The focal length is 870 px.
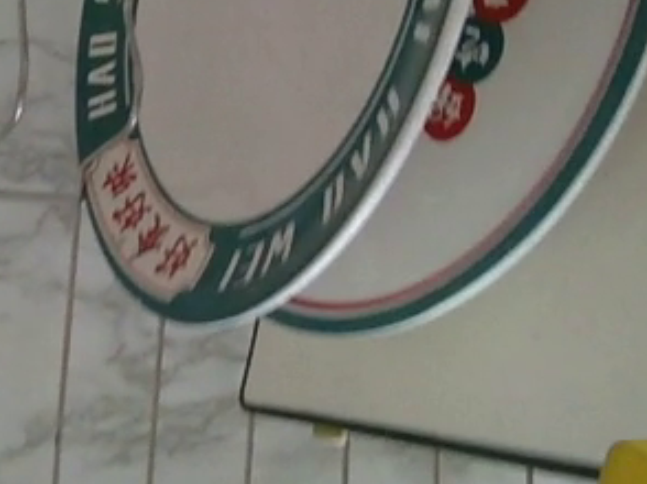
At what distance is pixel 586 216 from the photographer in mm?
193

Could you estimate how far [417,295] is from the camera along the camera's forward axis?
195 mm

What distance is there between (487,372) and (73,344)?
0.146 metres

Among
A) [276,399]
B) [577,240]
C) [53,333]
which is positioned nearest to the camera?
[577,240]

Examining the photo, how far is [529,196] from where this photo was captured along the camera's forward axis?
176mm

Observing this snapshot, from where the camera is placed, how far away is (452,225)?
193 millimetres

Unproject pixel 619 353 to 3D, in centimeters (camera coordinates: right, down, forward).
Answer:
(5.7, 2.1, 18.5)

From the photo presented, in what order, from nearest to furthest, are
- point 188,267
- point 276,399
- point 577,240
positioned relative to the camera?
point 577,240 < point 188,267 < point 276,399

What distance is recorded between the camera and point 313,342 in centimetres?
25.1

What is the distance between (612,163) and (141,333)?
169 millimetres

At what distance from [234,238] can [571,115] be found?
81 millimetres

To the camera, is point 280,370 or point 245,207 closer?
point 245,207

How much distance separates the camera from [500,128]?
0.619 ft

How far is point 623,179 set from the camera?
0.186 metres

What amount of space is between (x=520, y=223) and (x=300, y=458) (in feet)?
0.518

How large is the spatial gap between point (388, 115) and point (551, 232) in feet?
0.178

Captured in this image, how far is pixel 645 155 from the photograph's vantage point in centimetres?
18.3

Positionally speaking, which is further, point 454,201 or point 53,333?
point 53,333

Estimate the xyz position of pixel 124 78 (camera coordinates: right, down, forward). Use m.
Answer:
(-0.062, -0.051, 0.262)

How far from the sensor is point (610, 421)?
185 mm

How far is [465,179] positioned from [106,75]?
13.2 cm

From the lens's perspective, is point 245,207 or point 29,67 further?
point 29,67

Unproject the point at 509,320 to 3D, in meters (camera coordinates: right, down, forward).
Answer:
(0.041, 0.017, 0.207)
